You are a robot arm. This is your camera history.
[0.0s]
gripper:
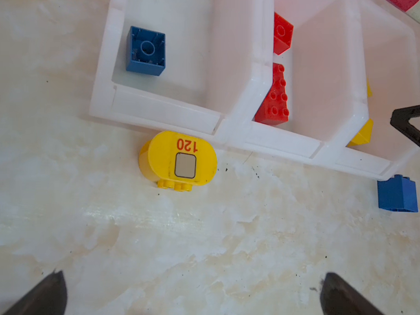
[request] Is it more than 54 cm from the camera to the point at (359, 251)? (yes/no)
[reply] No
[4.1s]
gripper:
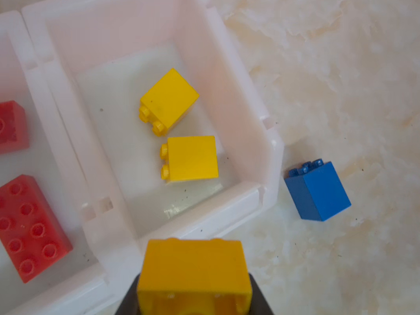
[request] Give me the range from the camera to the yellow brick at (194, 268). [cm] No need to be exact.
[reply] 8
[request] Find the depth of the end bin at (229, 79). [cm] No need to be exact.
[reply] 18
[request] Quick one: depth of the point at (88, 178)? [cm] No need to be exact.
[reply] 14
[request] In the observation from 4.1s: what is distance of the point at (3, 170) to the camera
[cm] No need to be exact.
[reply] 20
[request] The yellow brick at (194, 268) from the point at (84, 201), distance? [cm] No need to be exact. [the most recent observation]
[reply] 9
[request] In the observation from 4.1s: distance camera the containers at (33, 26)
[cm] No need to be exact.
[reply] 15
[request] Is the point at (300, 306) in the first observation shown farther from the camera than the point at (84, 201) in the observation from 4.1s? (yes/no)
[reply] Yes
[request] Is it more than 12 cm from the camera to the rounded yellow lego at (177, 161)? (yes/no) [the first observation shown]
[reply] Yes
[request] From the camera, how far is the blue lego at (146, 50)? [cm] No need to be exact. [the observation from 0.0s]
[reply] 23
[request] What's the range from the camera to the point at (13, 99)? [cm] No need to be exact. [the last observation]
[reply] 21
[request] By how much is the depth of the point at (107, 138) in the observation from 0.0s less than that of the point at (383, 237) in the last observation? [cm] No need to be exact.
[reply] 6
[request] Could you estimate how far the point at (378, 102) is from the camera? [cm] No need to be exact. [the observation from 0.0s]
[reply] 36
